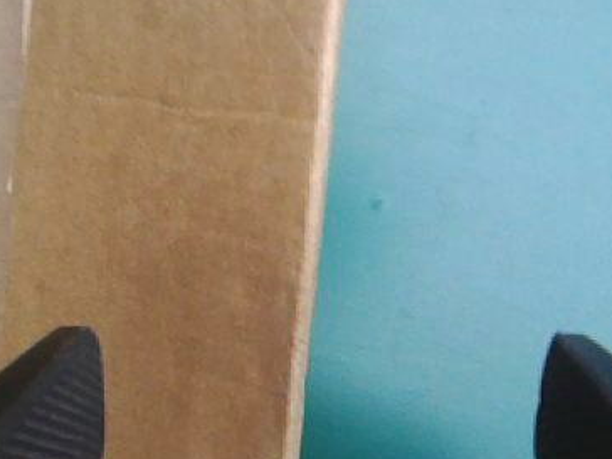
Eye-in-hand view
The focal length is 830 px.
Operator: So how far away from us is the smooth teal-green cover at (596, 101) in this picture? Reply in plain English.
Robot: The estimated depth of the smooth teal-green cover from the camera is 26.8 cm.
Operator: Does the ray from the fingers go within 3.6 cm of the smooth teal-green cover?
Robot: nope
